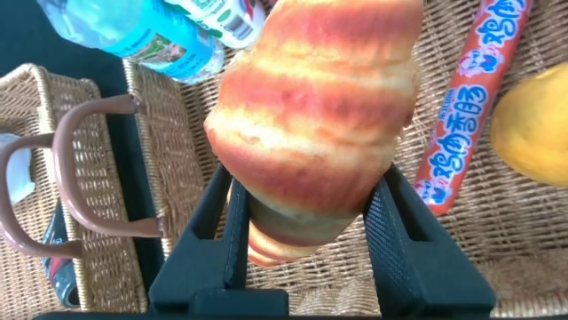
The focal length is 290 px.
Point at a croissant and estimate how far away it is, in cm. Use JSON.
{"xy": [311, 116], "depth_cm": 7.6}
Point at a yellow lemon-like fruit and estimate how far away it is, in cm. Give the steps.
Location: (529, 119)
Edge pixels: (529, 78), (529, 177)
Size in pixels = 177 - 78 = 99 px
Real size ~ 5.8 cm
Depth = focal length * real size / size in pixels = 290 * 5.8 / 99 = 17.0 cm
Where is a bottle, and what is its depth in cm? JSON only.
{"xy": [130, 28], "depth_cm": 19.2}
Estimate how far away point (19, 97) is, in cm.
33.4
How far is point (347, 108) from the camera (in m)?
0.075
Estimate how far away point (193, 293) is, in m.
0.063
